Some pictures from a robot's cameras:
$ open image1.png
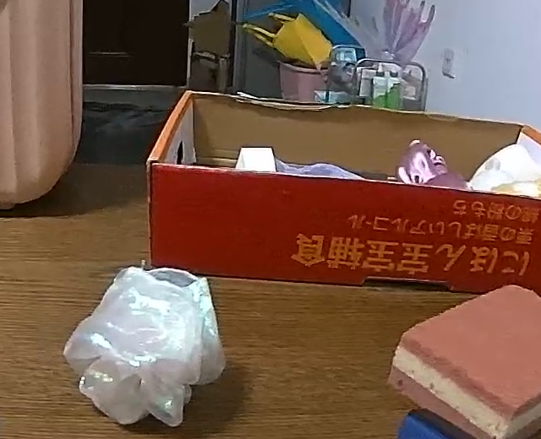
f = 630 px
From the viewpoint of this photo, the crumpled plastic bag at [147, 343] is 9.1 in away.
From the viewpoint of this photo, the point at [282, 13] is 108.4 in away.
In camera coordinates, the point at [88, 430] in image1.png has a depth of 9.9 in.
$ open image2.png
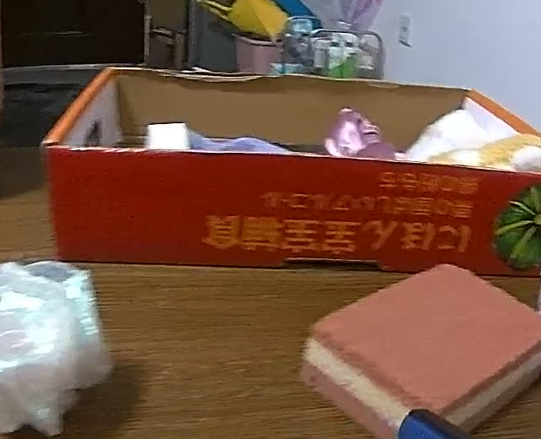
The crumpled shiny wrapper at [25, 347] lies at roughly 7.9 in from the camera.
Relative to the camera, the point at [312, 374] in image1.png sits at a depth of 12.0 in.
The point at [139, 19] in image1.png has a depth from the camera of 178.8 in.
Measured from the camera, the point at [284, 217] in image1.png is 14.7 in away.
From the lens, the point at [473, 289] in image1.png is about 15.7 in away.
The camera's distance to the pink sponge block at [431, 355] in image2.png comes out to 9.7 in.
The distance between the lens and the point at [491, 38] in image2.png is 54.8 in.
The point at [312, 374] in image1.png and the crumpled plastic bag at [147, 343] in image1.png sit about 4.1 in from each other.
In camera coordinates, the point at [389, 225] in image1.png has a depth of 14.8 in.
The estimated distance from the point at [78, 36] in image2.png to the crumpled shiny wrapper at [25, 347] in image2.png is 185.8 in.
